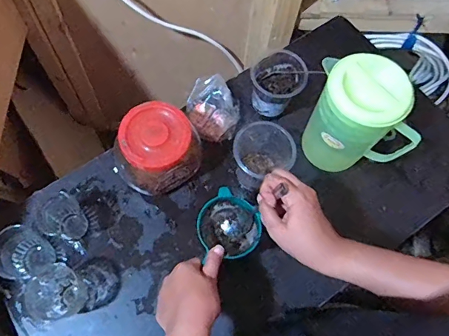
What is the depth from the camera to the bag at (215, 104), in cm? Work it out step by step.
Edge pixels: (197, 79), (227, 139)
True size parallel to the image plane ≈ 11.8 cm
Apparent size = √((227 - 197)² + (139 - 79)²) = 67 px
Focal length ≈ 420 px
Distance from the camera = focal length · true size / apparent size = 420 · 11.8 / 67 = 74.0 cm
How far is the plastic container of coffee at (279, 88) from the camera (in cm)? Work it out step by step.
Edge pixels: (279, 50), (279, 116)
True size parallel to the image plane ≈ 11.0 cm
Apparent size = 116 - 50 = 66 px
Distance from the camera = focal length · true size / apparent size = 420 · 11.0 / 66 = 70.0 cm
